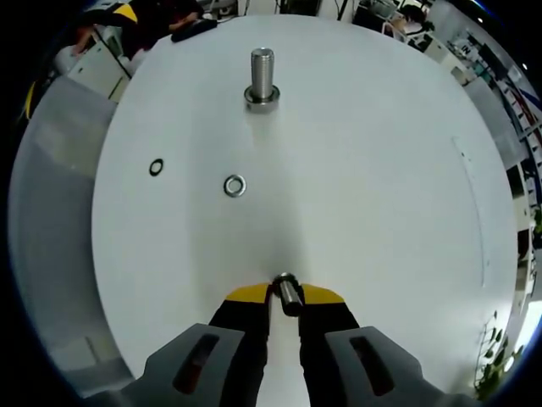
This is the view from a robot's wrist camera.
[request] Edge to edge, how wide is the inner washer at (235, 184)? Reply in plain English.
[reply] Close to 19 mm.
[request] So how far away from us is the large bolt in this picture? Reply in plain English.
[reply] Estimated at 125 mm.
[request] How far does the inner washer at (235, 184) sit from the large bolt at (262, 77)? Reply in plain English.
[reply] About 97 mm, straight-line.
[request] How far back from the lens is the edge washer at (155, 168)? Reply in plain English.
[reply] Somewhere near 146 mm.
